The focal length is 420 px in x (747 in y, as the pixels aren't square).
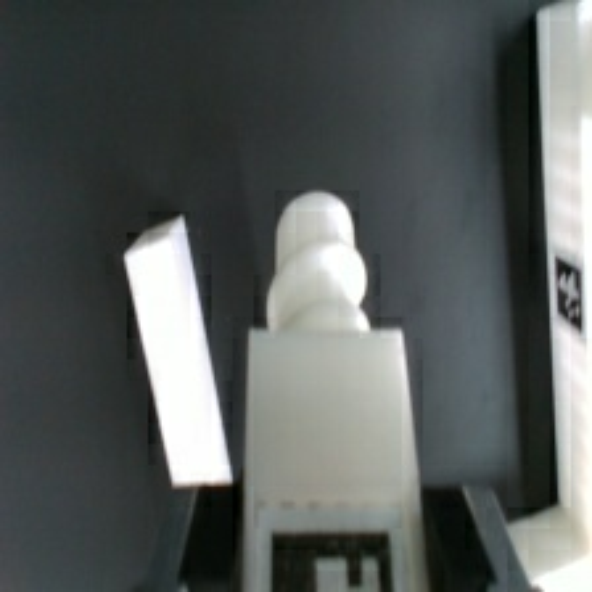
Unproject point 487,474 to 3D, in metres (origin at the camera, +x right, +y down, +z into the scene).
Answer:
(0.111, 0.061, 0.249)

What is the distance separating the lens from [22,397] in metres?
0.23

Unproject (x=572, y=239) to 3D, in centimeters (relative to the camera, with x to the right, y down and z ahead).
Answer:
(13.6, -1.5, 20.9)

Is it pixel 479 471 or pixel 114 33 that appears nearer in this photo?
pixel 114 33

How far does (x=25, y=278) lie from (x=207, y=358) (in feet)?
0.31

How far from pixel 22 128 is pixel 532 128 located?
0.26 meters

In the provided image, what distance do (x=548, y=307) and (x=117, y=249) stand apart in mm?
233

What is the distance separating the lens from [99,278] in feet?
0.71

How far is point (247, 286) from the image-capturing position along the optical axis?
0.727 feet

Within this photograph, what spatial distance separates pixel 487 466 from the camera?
248 mm

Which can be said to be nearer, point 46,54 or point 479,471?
point 46,54

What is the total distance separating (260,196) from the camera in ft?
0.70

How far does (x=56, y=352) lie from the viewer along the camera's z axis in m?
0.22

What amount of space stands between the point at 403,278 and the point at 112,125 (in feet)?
0.51

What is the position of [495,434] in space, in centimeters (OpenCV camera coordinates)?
(11.4, 4.7, 24.5)

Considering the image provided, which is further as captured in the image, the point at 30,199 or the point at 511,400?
the point at 511,400

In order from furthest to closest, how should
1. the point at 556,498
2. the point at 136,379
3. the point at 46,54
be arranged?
1. the point at 556,498
2. the point at 136,379
3. the point at 46,54

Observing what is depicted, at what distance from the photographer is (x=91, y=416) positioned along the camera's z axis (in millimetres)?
228

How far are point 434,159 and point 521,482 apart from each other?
0.409 feet

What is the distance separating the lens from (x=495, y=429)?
0.800 feet

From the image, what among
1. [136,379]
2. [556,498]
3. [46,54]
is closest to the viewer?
[46,54]

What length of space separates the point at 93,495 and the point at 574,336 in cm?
26.4

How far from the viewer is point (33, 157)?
0.677 feet
